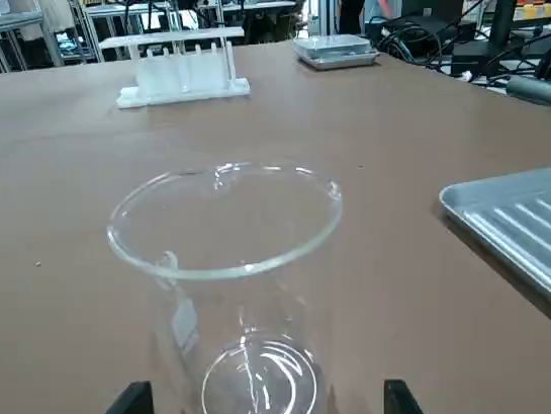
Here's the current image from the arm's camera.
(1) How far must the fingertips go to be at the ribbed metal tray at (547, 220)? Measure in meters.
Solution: about 0.249 metres
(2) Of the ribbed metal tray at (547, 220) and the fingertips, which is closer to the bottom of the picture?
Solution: the fingertips
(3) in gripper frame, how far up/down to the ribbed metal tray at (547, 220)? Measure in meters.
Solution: 0.057 metres up
